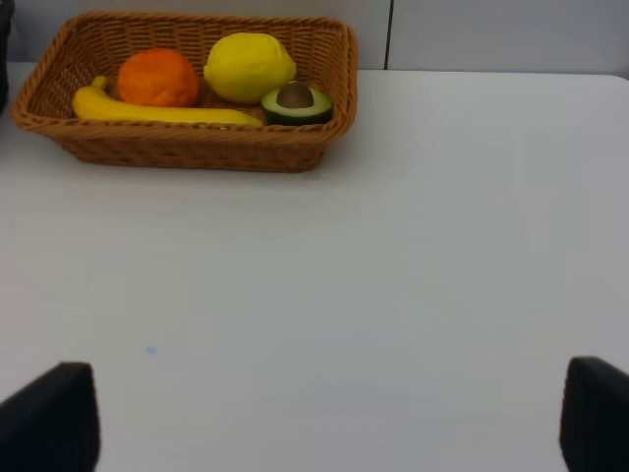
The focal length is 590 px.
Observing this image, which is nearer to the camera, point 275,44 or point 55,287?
point 55,287

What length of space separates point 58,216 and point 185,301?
152mm

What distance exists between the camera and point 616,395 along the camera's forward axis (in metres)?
0.101

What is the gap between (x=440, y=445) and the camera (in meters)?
0.373

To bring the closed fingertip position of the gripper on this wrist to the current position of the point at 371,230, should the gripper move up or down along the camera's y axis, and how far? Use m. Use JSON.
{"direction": "up", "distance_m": 0.039}

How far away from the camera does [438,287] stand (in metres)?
0.458

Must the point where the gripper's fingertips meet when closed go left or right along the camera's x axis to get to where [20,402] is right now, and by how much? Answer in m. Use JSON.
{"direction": "left", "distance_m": 0.052}

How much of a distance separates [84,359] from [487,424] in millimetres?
276

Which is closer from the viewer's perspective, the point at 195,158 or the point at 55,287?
the point at 55,287

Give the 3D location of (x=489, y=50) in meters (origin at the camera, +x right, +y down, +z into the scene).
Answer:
(0.194, -0.207, 0.652)

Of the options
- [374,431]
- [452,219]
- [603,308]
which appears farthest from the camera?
[452,219]

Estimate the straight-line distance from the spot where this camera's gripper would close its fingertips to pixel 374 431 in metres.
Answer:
0.277

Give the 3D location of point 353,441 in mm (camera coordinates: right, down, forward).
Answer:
(26, 126, 375)

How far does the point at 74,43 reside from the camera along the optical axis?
604mm

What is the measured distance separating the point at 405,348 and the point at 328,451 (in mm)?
93

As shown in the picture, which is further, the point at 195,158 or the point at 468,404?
the point at 195,158

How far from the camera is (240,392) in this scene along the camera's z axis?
0.397 meters

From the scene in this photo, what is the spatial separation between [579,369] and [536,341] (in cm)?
33.3

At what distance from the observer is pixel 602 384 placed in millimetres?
105

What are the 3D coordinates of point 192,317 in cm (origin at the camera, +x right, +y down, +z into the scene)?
(-8.9, 5.7, 44.0)

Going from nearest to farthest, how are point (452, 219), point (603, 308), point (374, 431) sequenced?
1. point (374, 431)
2. point (603, 308)
3. point (452, 219)

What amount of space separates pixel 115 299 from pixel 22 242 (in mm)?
107

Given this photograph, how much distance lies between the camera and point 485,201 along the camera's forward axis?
524mm

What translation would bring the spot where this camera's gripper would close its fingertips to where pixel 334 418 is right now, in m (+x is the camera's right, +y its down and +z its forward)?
(0.010, 0.085, 0.265)

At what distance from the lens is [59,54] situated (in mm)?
576

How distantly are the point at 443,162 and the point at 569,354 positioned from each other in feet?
0.714

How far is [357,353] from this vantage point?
0.418 m
